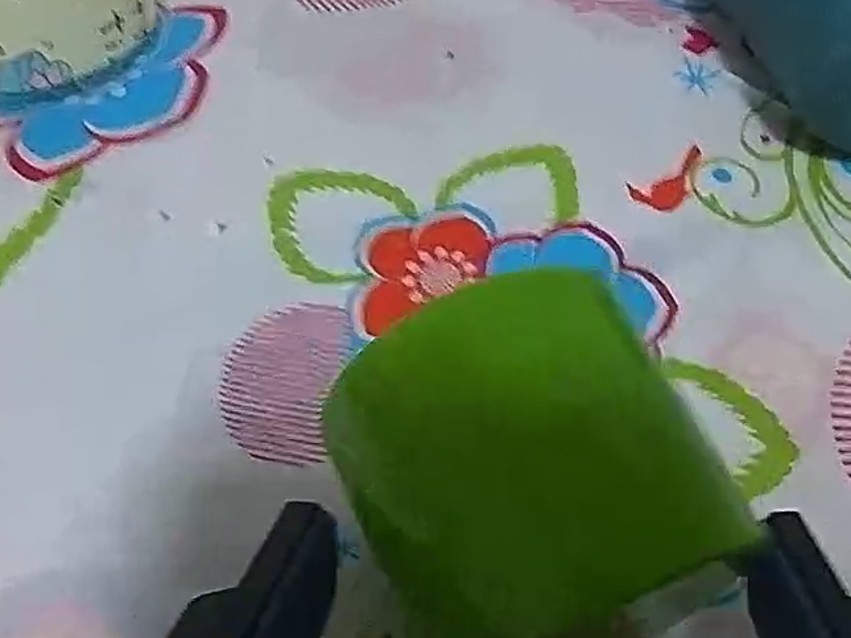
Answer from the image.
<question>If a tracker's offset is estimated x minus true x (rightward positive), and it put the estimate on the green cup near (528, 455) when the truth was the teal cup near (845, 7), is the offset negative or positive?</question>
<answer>negative</answer>
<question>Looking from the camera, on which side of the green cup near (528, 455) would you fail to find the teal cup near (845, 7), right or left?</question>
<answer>left</answer>
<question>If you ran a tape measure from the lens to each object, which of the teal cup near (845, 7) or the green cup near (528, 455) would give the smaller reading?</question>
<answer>the green cup</answer>
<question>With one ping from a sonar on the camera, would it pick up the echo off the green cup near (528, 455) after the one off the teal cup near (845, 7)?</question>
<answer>no</answer>
